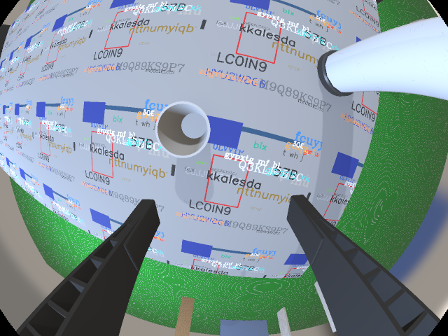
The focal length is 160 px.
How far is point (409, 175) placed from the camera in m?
1.145

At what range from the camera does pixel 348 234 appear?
4.535 feet

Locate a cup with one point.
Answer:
(182, 130)

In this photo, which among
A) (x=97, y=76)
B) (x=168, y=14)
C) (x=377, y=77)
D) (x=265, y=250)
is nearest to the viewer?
(x=377, y=77)

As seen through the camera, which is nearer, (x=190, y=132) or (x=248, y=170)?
(x=190, y=132)

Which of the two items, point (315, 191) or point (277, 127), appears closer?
point (277, 127)

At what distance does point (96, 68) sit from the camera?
0.224 meters

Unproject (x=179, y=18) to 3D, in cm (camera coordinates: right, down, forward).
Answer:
(-8.1, -26.9, 20.0)

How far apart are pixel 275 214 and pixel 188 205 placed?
177mm

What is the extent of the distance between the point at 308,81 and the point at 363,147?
0.194 meters

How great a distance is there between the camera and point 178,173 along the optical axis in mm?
294

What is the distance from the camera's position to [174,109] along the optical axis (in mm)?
198

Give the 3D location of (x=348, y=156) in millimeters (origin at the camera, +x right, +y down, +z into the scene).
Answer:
(260, -24, 276)

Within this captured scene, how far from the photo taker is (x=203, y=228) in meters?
0.332

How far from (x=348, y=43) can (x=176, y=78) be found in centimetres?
35.5

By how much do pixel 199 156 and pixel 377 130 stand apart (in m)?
1.660

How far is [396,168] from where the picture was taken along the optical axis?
1125mm

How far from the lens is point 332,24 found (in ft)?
0.619
